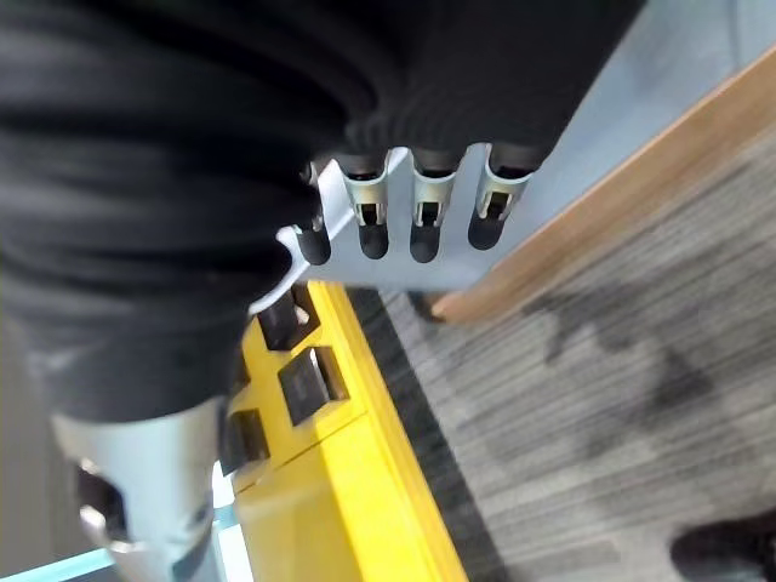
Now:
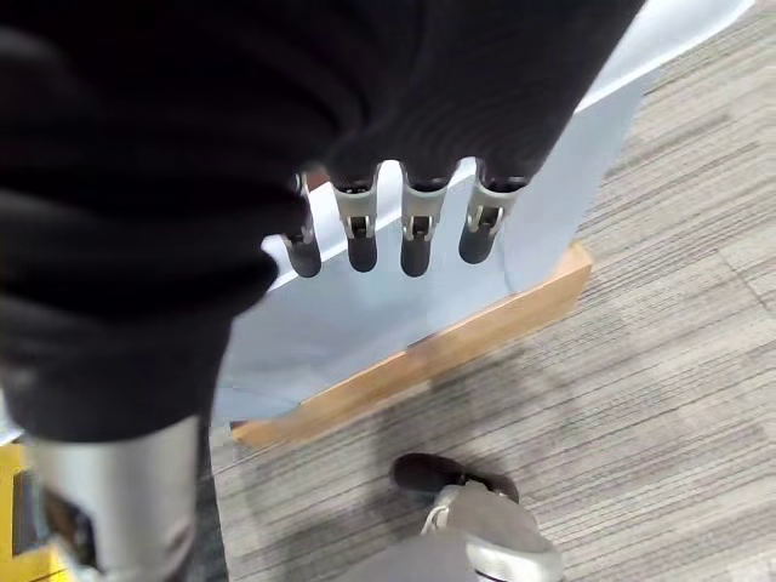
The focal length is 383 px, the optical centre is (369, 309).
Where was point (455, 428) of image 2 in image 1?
[679, 275]
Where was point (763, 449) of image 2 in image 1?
out of view
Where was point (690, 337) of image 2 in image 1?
out of view
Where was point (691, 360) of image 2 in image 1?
out of view
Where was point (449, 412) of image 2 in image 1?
[668, 259]
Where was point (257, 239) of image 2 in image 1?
on the gripper
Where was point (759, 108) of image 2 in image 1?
out of view
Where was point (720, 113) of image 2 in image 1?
out of view
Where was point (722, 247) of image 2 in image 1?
out of view
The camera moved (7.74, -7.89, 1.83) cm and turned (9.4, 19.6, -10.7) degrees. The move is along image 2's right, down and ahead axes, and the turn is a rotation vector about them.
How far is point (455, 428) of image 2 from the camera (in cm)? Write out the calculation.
Match in image 1: (679, 275)
Lens distortion: small
Without the rotation = (679, 275) rotated by (-9.4, -19.6, 10.7) degrees = (501, 376)
Disparity in y = 376 - 428 = -52 px
Pixels from centre = 376 - 309 = 67 px
Depth = (focal length * move down - pixels from centre * move ahead) / disparity = (383 * (-7.89) - 67 * 1.83) / (-52) = (-3021.87 - 122.61) / (-52) = -3144.48 / (-52) = 60.5 cm
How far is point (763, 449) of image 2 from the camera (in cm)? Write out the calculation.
Match in image 1: out of view, so can't triangulate
Estimated depth ≈ 48.7 cm
